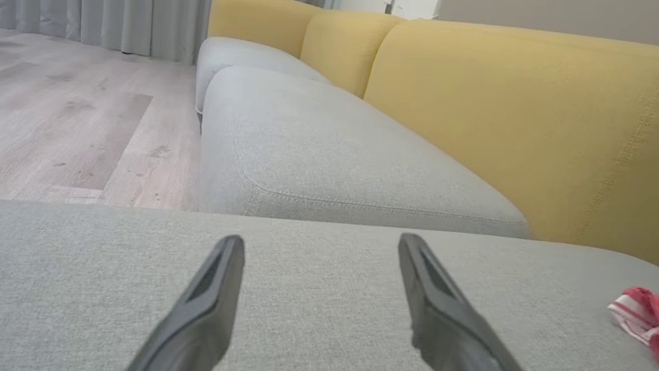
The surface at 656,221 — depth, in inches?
28.1 inches
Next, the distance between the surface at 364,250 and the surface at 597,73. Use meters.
0.634 meters
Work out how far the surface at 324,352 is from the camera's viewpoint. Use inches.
8.5 inches
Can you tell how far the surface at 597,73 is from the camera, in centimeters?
71.8 centimeters
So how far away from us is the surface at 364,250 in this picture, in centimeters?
35.3 centimeters
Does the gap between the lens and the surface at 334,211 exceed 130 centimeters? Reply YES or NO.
NO
